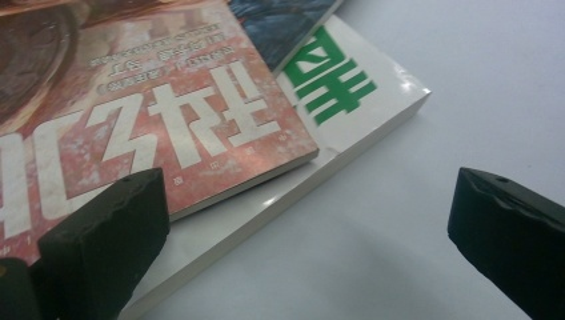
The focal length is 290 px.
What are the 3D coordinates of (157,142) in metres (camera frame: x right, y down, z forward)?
(-0.046, -0.006, 0.106)

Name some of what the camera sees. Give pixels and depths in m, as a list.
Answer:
- white book [333,86]: 0.140 m

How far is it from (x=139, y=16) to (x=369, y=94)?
117 mm

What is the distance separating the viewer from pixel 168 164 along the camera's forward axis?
10.2 centimetres

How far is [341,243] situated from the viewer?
12.3cm

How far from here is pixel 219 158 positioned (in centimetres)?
10.5

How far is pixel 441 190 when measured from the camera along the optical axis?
136mm

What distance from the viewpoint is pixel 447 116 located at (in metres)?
0.16

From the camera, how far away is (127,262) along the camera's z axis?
6.4 centimetres

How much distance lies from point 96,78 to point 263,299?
0.11 meters

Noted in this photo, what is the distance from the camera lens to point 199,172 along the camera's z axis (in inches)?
3.99

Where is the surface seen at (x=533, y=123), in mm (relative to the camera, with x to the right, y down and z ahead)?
(137, -20, 156)

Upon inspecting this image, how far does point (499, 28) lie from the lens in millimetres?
194

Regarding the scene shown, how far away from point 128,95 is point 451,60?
7.10 inches

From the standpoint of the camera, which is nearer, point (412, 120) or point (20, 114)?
point (20, 114)

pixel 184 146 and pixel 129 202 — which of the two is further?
pixel 184 146

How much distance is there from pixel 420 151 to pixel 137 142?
0.13 meters

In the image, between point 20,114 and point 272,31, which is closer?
point 20,114
